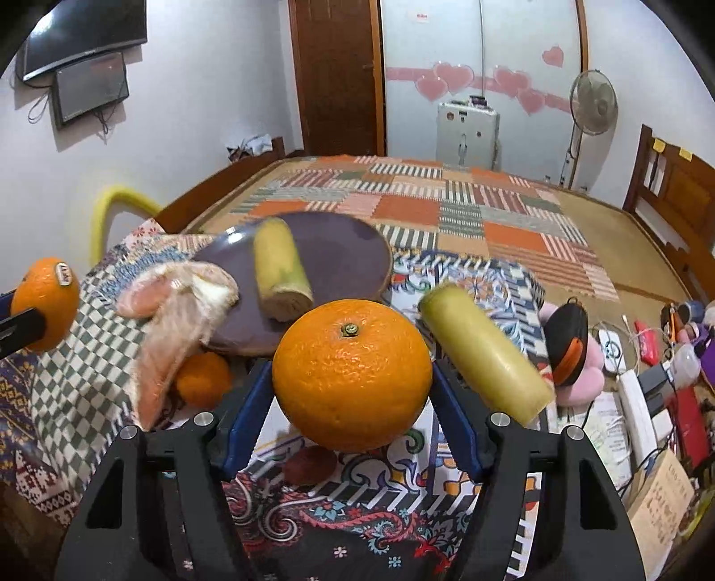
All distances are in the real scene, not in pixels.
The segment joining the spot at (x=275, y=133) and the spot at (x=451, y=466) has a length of two hundred seventy centimetres.
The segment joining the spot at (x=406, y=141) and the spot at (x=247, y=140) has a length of one hundred thirteen centimetres.
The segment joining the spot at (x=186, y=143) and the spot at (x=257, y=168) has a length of sixty-nine centimetres.
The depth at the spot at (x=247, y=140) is one hundred sixty centimetres.
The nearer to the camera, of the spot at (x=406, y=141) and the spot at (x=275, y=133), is the spot at (x=406, y=141).
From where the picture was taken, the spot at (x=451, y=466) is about twelve centimetres away.
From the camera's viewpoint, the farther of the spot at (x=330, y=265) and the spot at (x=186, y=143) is the spot at (x=186, y=143).
